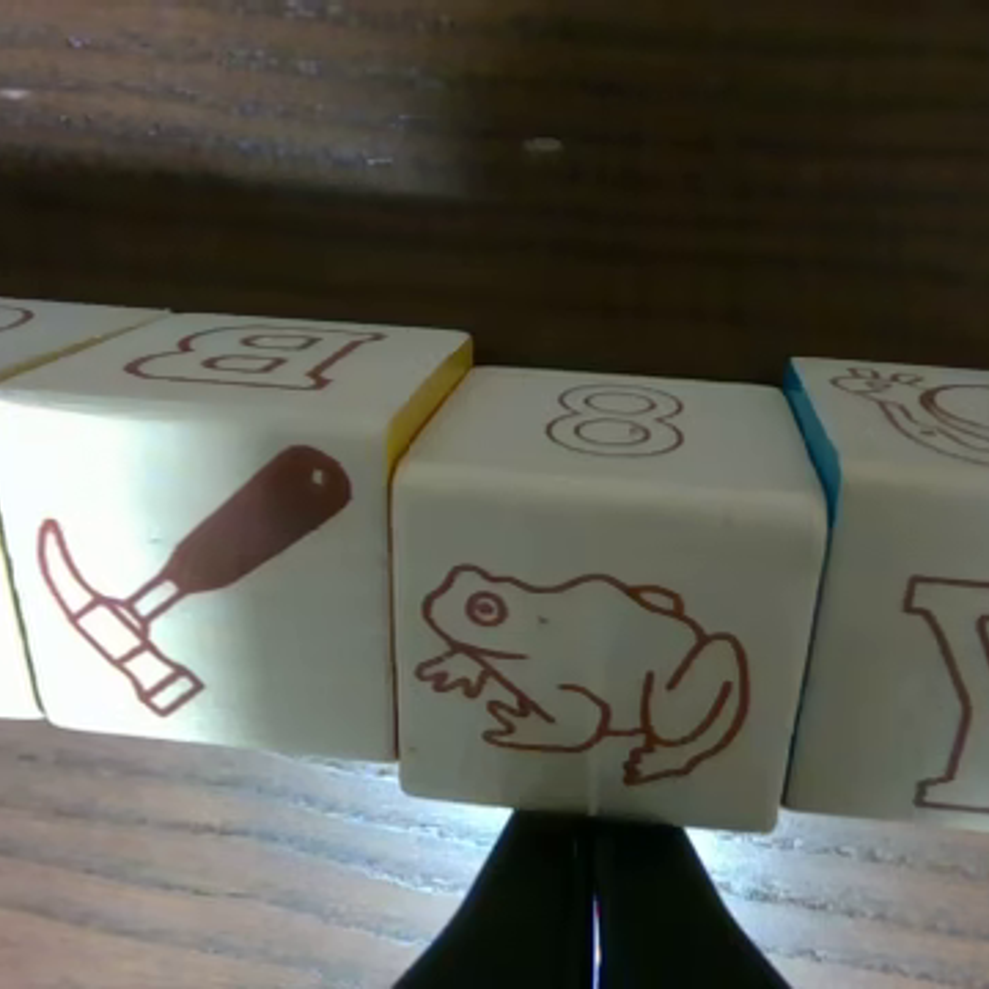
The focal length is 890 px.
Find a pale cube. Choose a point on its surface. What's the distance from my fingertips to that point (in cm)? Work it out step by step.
Where the fingertips would meet: at (575, 818), depth ≈ 9.5 cm
Pale cube: at (614, 526), depth ≈ 6.1 cm
Forward = object depth - fingertip depth = 6.1 - 9.5 = -3.4 cm
Right of the fingertips ≈ 0.3 cm
Down from the fingertips ≈ -3.2 cm
Straight-line distance = √(forward² + right² + down²) = √((-3.4)² + 0.3² + (-3.2)²) = 4.7 cm
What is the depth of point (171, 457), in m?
0.062
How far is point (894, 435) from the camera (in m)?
0.065
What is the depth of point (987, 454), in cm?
6.2
